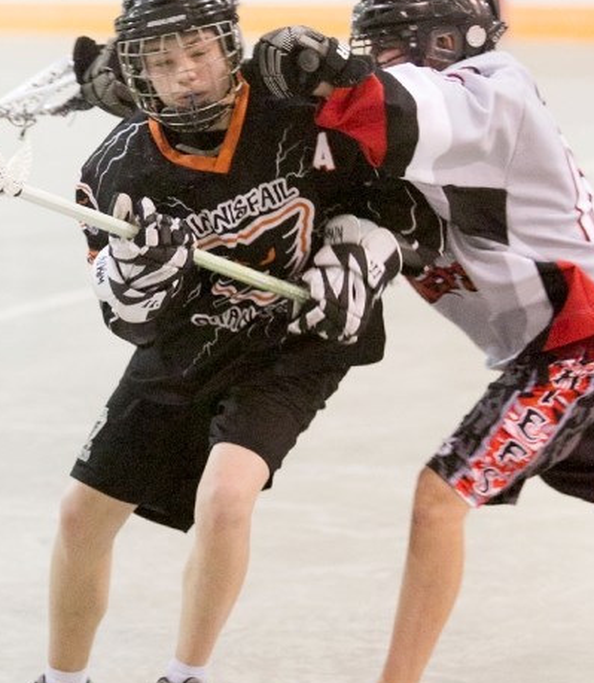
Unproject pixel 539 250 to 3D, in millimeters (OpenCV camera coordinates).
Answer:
(405, -152, 6003)

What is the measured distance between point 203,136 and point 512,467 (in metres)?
0.76

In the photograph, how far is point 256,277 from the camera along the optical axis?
5.91 meters

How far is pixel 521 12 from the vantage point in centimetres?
2280

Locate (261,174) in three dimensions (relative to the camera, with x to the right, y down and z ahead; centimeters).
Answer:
(-6, -28, 595)

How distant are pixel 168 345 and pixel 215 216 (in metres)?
0.27

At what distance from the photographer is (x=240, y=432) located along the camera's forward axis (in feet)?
19.3

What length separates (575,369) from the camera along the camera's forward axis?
6.03 meters

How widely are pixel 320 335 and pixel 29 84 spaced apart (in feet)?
4.48

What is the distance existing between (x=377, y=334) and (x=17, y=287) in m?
6.15

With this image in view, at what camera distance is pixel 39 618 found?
7.23 metres

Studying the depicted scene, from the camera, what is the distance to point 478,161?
5.82m

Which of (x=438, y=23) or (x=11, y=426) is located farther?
(x=11, y=426)

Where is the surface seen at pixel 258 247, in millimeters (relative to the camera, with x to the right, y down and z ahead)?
(-65, -158, 6044)

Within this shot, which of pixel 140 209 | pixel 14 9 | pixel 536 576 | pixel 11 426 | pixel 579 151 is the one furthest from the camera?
pixel 14 9

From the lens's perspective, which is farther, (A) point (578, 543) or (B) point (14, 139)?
(B) point (14, 139)

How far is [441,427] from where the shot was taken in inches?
371

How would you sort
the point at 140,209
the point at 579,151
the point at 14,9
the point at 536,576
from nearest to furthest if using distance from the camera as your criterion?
the point at 140,209
the point at 536,576
the point at 579,151
the point at 14,9

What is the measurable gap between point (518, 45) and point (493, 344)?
54.7ft

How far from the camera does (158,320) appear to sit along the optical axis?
608 cm

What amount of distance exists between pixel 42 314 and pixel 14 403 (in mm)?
1849

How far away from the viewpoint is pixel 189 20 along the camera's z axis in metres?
5.72

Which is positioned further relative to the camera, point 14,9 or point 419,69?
point 14,9
